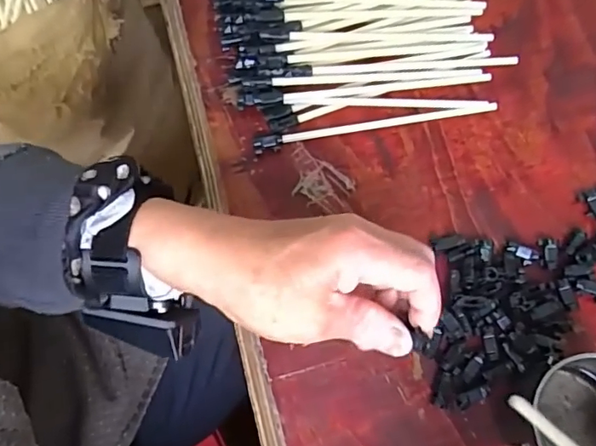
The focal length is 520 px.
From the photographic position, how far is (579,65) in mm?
451

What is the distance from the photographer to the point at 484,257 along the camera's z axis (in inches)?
15.02

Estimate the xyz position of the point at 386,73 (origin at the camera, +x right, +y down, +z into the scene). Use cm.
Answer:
(7.4, -12.4, 43.4)

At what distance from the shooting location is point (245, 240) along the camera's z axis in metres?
0.276

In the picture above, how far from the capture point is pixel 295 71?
16.38 inches

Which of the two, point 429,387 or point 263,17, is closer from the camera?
point 429,387

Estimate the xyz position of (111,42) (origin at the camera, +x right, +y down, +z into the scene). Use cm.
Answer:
(-19.7, -19.0, 54.9)

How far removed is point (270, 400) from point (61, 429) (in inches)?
5.69

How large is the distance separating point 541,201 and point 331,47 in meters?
0.208

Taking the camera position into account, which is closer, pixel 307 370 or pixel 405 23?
pixel 307 370

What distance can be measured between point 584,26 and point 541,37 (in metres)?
0.042

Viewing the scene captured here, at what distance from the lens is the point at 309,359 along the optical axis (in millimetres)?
365

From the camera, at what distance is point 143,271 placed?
285 mm

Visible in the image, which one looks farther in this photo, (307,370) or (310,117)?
(310,117)

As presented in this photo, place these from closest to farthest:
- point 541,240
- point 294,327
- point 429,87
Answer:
point 294,327
point 541,240
point 429,87

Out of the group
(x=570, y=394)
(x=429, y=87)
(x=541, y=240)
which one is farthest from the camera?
(x=429, y=87)

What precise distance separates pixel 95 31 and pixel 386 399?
17.53 inches

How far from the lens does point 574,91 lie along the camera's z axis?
44.4 centimetres

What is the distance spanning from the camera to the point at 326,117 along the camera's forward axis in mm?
426

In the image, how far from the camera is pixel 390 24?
1.452 ft

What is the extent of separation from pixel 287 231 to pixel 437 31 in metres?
0.270

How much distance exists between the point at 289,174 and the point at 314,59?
3.81 inches

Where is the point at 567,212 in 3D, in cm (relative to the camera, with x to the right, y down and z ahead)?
(20.9, -0.8, 40.5)
